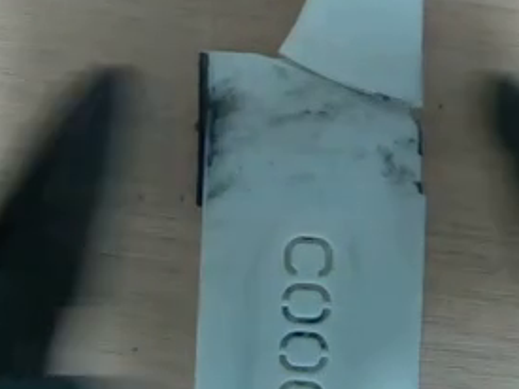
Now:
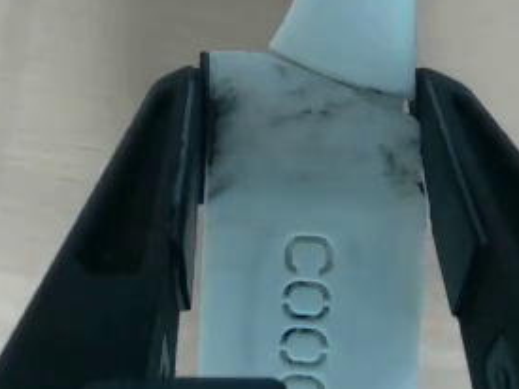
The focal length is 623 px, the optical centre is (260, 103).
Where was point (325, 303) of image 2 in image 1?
moved
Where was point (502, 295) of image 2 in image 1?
on the gripper
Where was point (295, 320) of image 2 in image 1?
moved
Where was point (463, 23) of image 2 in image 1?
out of view
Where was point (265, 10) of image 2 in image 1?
out of view
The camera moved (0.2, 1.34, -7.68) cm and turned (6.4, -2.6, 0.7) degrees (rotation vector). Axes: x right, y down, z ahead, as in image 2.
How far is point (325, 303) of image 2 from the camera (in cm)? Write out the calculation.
Same point in image 1: it moved, so can't triangulate
Estimated depth ≈ 12.2 cm
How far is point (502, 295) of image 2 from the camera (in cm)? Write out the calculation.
Same point in image 1: it moves with the camera, so can't triangulate
Estimated depth ≈ 8.0 cm
